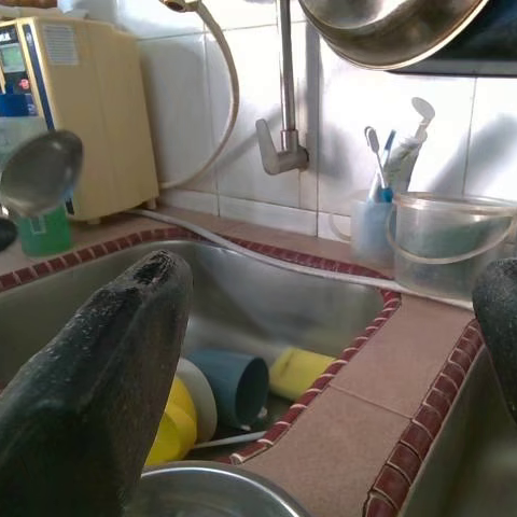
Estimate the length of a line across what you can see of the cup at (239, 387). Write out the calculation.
True size ≈ 8.6 cm
Endpoints: (220, 350), (256, 418)
Apparent size = √((256 − 220)² + (418 − 350)²) = 77 px
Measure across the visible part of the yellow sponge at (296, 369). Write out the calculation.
True size ≈ 6.7 cm
Endpoints: (274, 394), (312, 352)
Apparent size = √((312 − 274)² + (394 − 352)²) = 57 px
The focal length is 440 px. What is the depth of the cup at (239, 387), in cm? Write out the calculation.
Distance from the camera = focal length × true size / apparent size = 440 × 8.6 / 77 = 49.1 cm
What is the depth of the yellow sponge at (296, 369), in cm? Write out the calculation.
Distance from the camera = focal length × true size / apparent size = 440 × 6.7 / 57 = 51.7 cm
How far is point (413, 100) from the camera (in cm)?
40.2
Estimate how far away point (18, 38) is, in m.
0.556
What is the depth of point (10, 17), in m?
0.586
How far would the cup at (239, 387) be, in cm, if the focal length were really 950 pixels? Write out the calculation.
Distance from the camera = focal length × true size / apparent size = 950 × 8.6 / 77 = 106.1 cm
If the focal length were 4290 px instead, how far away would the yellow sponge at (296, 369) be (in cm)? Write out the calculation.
Distance from the camera = focal length × true size / apparent size = 4290 × 6.7 / 57 = 504.3 cm
